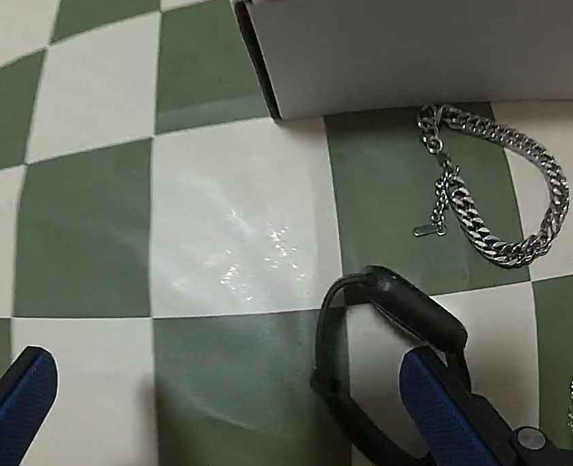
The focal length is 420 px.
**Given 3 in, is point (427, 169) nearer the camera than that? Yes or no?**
No.

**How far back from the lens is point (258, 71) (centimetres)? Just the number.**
13.6

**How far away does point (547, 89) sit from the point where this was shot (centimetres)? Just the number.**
15.1

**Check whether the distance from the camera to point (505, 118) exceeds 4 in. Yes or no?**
Yes.

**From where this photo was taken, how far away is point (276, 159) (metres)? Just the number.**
0.166

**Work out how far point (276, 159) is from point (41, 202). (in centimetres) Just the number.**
11.4

